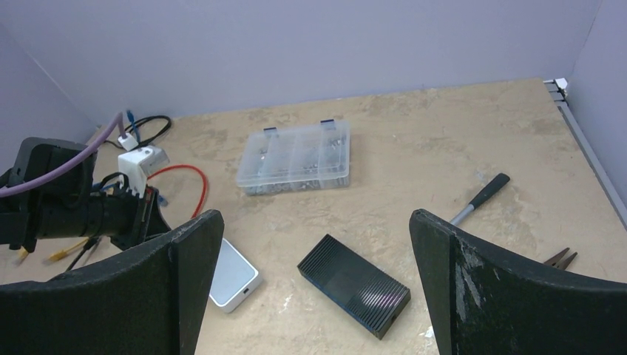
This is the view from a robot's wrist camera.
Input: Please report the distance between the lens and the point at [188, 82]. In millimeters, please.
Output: 764 millimeters
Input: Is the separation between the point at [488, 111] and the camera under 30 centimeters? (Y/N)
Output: N
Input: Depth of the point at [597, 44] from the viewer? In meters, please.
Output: 0.526 meters
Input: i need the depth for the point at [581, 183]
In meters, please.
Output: 0.458 meters
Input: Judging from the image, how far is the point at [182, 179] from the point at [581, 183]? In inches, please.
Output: 27.4 inches
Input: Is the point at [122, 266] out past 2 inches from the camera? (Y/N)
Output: Y
